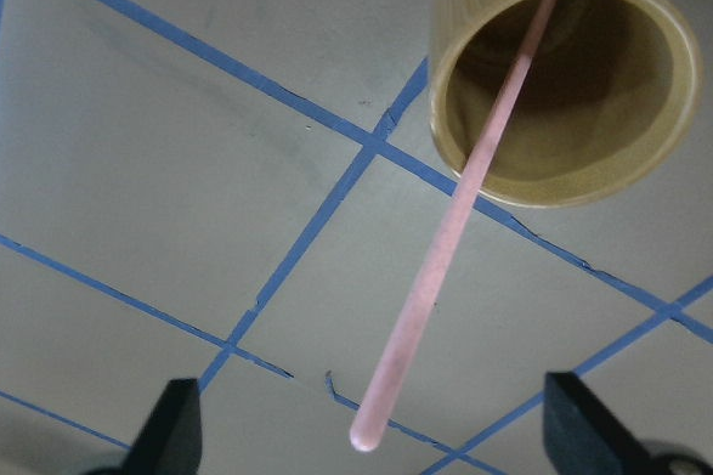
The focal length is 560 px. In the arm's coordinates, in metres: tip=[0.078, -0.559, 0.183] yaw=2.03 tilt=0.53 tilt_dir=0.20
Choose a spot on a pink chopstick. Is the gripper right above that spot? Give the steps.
Pink chopstick: at (371, 419)
Spot straight below the gripper: (369, 390)
Offset right in the image ≈ 0.001 m
Offset up in the image ≈ 0.000 m
Image right, in the arm's axes = (cos(yaw), sin(yaw)) = (cos(2.03), sin(2.03)) = (-0.443, 0.896)
Image up, in the arm's axes = (-sin(yaw), cos(yaw)) = (-0.896, -0.443)
Move = offset right * image right + offset up * image up = 0.001 * (-0.443, 0.896) + 0.000 * (-0.896, -0.443) = (0.000, 0.001) m
Goal = tip + move = (0.078, -0.559) + (0.000, 0.001) = (0.078, -0.558) m
Length of the move = sqrt(0.000^2 + 0.001^2) = 0.001 m
Lined up (within 0.02 m)? 0.001 < 0.02, so yes
